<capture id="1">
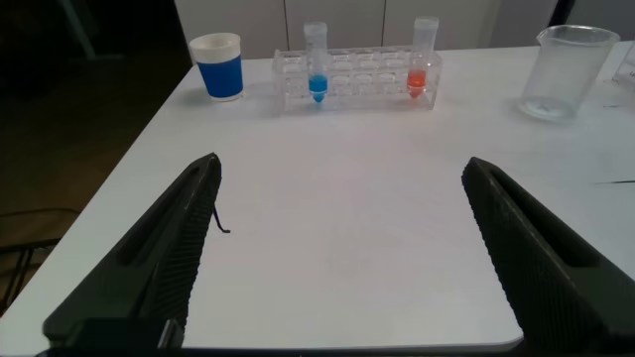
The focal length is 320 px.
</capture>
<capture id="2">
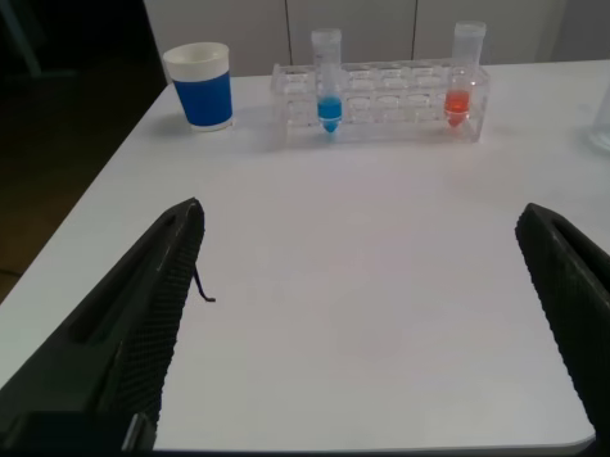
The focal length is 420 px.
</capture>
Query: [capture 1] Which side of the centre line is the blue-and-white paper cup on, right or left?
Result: left
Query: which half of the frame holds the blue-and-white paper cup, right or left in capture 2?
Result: left
